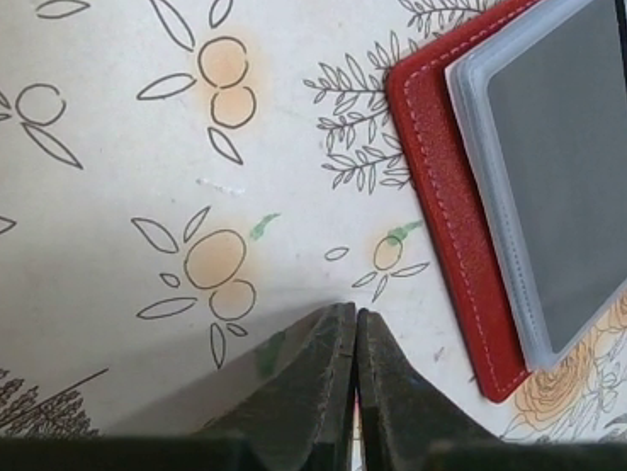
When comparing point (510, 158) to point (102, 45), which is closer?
point (102, 45)

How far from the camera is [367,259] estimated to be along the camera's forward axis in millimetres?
151

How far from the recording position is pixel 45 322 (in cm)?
11.5

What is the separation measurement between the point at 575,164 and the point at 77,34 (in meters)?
0.120

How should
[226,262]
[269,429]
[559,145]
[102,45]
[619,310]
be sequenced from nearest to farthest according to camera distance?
[269,429], [102,45], [226,262], [559,145], [619,310]

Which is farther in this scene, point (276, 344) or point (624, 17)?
point (624, 17)

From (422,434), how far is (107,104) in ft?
0.238

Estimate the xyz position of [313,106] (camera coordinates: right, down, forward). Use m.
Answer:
(0.000, -0.025, 0.132)

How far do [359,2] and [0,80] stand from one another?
6.7 centimetres

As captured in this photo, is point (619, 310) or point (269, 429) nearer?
point (269, 429)

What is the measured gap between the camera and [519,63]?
0.145 meters

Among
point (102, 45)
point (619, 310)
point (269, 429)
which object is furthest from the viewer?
point (619, 310)

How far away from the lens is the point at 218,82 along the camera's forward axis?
12.0 centimetres

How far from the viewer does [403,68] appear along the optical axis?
0.138 meters

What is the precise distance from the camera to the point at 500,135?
147 mm

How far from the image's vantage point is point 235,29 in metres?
0.119

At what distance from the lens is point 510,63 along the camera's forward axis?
0.472ft

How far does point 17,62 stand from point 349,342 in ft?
0.230

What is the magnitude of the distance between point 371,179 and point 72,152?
0.062 metres

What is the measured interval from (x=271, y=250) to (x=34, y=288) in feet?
0.146

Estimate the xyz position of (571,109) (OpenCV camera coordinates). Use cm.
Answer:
(6.3, -3.1, 15.9)

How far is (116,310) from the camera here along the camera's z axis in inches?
4.80

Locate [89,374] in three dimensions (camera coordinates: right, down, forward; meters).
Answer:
(-0.040, 0.025, 0.122)
